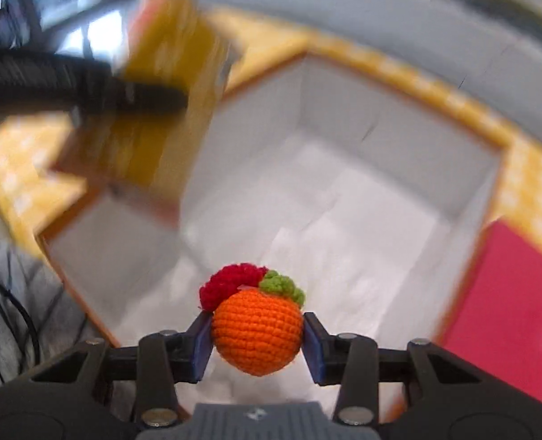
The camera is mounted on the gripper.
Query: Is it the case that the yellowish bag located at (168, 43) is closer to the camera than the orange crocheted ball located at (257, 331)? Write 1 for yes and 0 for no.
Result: 0
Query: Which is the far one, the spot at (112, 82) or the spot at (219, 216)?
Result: The spot at (219, 216).
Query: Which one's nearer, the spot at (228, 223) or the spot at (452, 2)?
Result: The spot at (228, 223).
